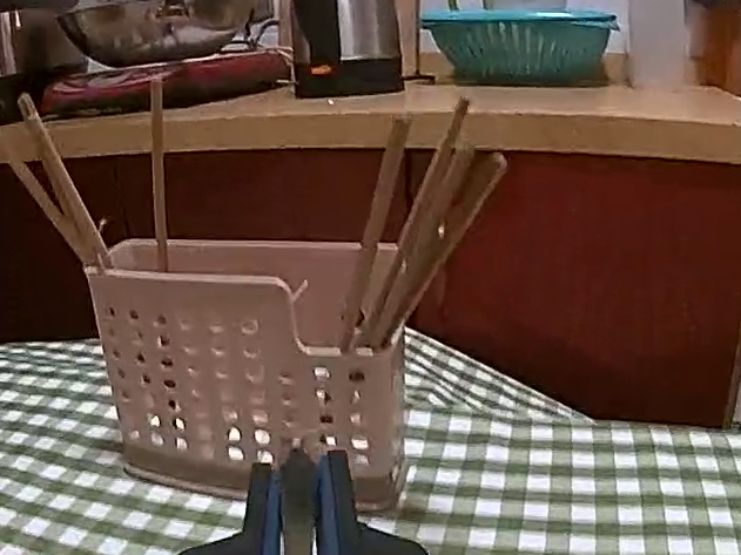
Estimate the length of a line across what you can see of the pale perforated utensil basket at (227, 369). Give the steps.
True span ≈ 15.3 cm
Edges: (243, 490), (248, 242)
Span in pixels = √((248 - 243)² + (490 - 242)²) = 248 px
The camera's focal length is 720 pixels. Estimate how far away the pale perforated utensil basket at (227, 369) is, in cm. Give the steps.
Depth = focal length · true span / span in pixels = 720 · 15.3 / 248 = 44.4 cm
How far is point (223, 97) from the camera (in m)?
1.012
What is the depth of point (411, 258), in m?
0.333
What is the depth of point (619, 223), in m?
0.667
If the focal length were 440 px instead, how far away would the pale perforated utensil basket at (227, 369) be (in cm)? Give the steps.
Depth = focal length · true span / span in pixels = 440 · 15.3 / 248 = 27.1 cm
